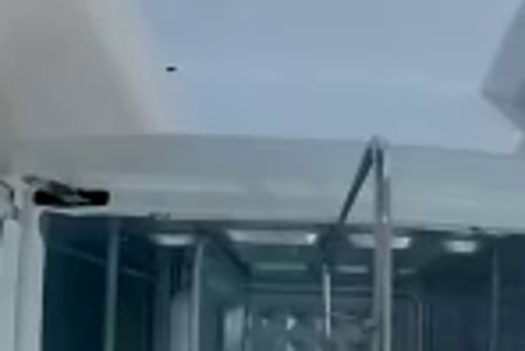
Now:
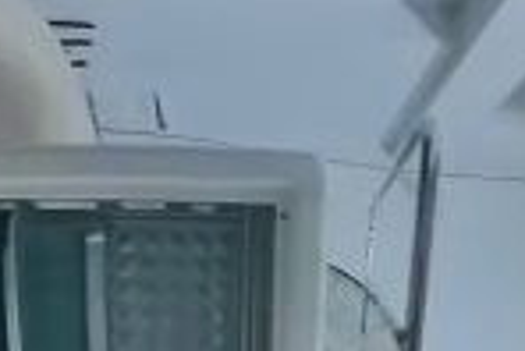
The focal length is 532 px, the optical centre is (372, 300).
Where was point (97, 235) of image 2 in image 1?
[236, 311]
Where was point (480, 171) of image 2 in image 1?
out of view
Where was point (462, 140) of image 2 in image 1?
out of view
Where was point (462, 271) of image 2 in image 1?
out of view
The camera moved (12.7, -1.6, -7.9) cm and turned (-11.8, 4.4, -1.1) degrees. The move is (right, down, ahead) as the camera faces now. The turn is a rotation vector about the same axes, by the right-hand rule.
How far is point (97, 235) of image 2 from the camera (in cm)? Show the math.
Same point in image 1: (236, 311)
Lens distortion: too large to triangulate
Depth ≈ 48.4 cm
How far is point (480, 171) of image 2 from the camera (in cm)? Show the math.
Same point in image 1: out of view, so can't triangulate
Depth ≈ 204.7 cm
